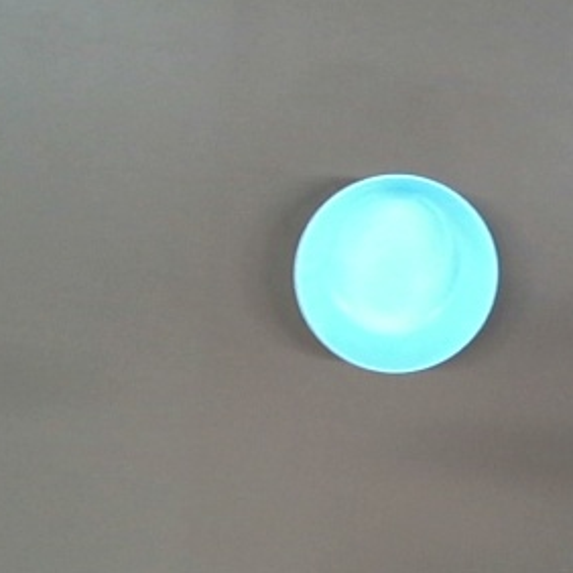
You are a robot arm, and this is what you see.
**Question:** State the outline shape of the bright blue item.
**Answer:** The bright blue item has a round outline.

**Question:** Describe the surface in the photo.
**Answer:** It is a plain, smooth-looking grey-brown surface.

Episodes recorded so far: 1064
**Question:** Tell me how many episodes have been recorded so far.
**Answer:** So far, 1064 episodes have been recorded.

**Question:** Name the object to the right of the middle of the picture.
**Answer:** A light blue dish

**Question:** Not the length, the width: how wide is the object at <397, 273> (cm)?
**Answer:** About 12.4 cm

